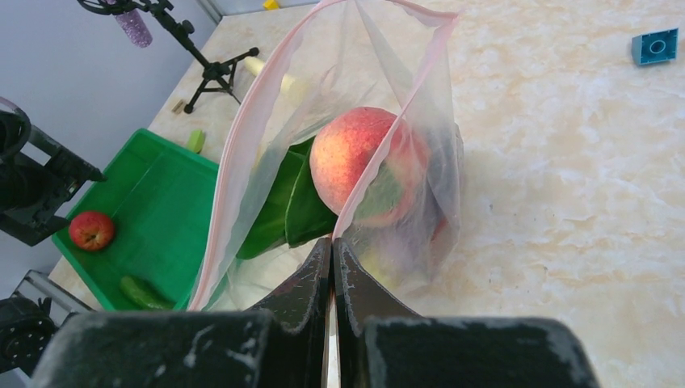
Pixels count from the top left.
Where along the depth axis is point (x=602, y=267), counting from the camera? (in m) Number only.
0.319

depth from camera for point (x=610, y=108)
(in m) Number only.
0.386

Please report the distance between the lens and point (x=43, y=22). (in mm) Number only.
638

